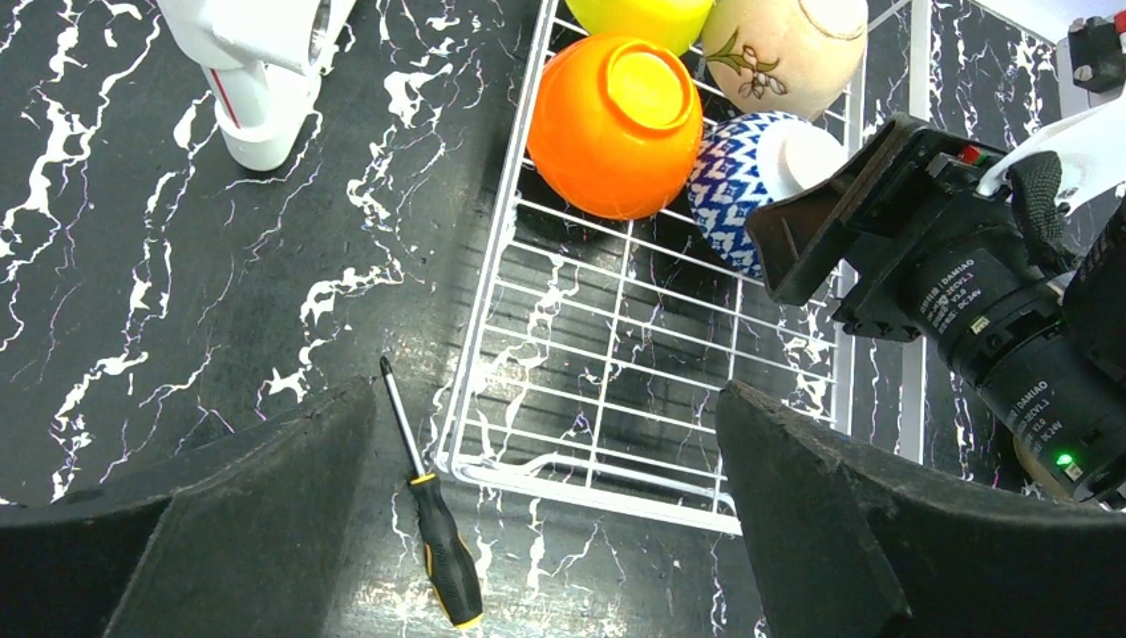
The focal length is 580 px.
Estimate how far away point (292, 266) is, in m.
0.334
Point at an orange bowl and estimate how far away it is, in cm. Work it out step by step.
Pixel: (615, 132)
Endpoints: (596, 214), (637, 39)
Size in pixels = √((637 − 596)² + (214 − 39)²) = 180 px
Real size ≈ 9.8 cm
Depth = focal length × real size / size in pixels = 580 × 9.8 / 180 = 31.6 cm
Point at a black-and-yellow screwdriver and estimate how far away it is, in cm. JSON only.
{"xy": [452, 570], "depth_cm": 31.0}
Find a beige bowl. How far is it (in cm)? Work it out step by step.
Pixel: (784, 45)
Endpoints: (708, 59), (861, 59)
Size in pixels = 861 − 708 = 153 px
Real size ≈ 10.0 cm
Depth = focal length × real size / size in pixels = 580 × 10.0 / 153 = 37.9 cm
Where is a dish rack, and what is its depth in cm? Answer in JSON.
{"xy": [619, 324], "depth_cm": 39.6}
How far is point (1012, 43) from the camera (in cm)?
60.8
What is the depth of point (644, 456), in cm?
38.4
